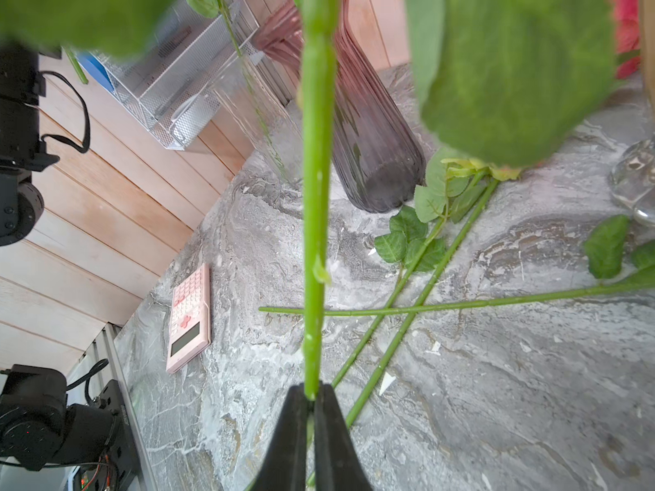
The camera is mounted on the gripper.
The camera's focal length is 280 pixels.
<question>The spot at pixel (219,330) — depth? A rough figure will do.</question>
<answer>Estimated at 40 centimeters.</answer>
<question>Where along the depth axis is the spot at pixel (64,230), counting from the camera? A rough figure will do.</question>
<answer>I'd say 54 centimeters.</answer>
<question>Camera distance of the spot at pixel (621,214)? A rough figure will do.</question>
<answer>21 centimeters, roughly.</answer>
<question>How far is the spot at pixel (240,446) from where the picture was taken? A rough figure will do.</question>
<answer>Maybe 28 centimeters.</answer>
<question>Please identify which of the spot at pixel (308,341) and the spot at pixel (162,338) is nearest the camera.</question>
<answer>It looks like the spot at pixel (308,341) is nearer.</answer>
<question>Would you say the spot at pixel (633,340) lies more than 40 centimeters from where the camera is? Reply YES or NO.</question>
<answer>NO</answer>
